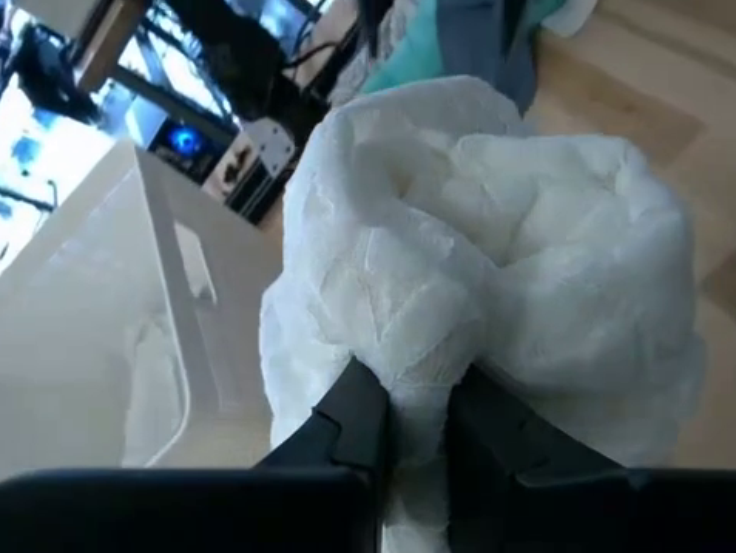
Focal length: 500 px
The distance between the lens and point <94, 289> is 563 millimetres.
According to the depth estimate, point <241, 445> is 339 millimetres from the camera.
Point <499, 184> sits 114 millimetres from the camera.
